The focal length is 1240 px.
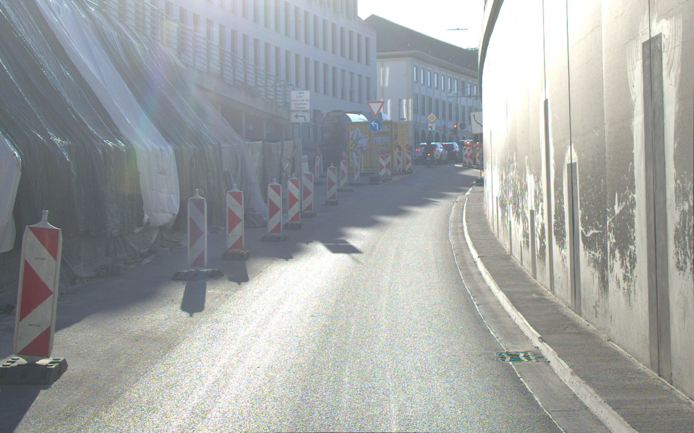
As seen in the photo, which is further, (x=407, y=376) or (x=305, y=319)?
(x=305, y=319)

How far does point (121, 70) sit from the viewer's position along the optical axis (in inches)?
924

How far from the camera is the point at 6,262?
13.9 meters

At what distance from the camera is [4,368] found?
10087mm

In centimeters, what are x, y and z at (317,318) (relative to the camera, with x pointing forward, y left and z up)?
(1382, 30, -117)

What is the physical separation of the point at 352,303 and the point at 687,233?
7332 mm

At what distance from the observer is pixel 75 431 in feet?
25.4

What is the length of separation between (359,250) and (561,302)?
31.1 ft

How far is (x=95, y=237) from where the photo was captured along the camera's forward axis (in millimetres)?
17705

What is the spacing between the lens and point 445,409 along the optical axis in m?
8.53

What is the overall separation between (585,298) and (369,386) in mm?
4246

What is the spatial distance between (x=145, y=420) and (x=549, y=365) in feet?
12.6

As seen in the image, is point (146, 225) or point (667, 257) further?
point (146, 225)

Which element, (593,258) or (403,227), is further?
(403,227)

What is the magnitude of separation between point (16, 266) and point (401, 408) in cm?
706

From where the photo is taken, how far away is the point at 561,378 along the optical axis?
9.86 m

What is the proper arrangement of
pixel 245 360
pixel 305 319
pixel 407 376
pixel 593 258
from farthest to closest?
pixel 305 319 → pixel 593 258 → pixel 245 360 → pixel 407 376

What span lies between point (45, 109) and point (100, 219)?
6.00ft

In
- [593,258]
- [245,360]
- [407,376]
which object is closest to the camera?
[407,376]

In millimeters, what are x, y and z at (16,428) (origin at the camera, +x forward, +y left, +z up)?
(7806, 2066, -1355)

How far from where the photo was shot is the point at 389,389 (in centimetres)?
940

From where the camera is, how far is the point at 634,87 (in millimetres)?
9980

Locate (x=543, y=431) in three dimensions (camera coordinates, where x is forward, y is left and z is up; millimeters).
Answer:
(7832, -1253, -1382)
